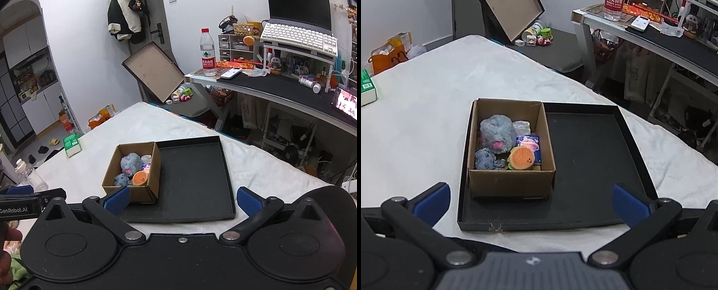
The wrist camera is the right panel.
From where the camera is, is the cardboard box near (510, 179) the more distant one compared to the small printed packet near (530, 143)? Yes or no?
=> No
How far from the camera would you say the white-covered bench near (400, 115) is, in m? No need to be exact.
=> 0.63 m
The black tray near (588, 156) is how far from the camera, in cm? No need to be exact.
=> 60 cm
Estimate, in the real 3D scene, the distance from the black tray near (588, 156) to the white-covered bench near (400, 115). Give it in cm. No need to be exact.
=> 53 cm
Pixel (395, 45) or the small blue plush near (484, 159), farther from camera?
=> Pixel (395, 45)
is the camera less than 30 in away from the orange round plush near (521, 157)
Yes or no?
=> Yes
